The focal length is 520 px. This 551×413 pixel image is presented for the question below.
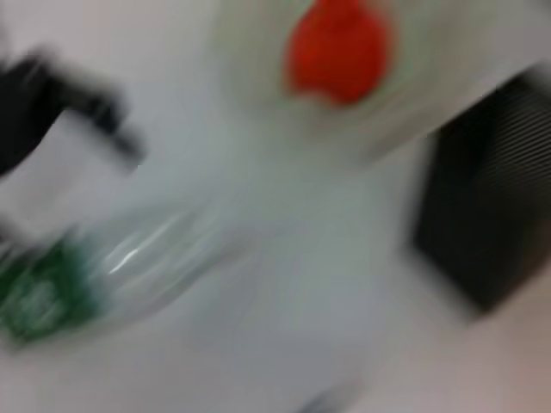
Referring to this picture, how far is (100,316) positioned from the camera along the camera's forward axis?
1.177 feet

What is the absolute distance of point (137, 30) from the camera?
526mm

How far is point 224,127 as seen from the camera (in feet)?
1.446

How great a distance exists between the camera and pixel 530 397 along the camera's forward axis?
301 mm

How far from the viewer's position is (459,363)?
316 millimetres

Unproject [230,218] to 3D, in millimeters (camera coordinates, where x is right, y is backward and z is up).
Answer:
(-38, -391, -8)

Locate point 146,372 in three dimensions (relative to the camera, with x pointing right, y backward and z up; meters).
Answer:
(-0.086, -0.336, -0.106)

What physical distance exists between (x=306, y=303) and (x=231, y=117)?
183mm

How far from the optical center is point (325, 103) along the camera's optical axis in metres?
0.431

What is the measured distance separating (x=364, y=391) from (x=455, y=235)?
108mm

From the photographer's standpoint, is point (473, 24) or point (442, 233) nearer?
point (442, 233)

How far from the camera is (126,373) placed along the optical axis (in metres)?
0.337

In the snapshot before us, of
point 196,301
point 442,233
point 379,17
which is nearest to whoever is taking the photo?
point 442,233

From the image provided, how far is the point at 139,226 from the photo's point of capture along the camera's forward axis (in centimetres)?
39.7

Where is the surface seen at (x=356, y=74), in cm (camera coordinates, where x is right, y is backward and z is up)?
(5.8, -39.9, 10.2)

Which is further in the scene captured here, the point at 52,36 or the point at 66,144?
the point at 52,36

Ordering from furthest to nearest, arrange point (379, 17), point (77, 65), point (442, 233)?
point (77, 65)
point (379, 17)
point (442, 233)

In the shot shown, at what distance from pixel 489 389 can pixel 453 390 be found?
2.0 centimetres

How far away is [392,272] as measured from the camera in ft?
1.154

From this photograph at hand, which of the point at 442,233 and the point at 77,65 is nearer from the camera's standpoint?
the point at 442,233

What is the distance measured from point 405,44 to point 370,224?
179 mm

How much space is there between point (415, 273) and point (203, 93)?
0.246m

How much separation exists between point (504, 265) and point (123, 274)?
252 millimetres
